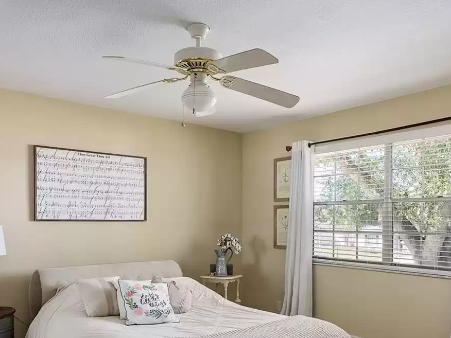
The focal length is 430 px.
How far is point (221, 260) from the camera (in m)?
4.98
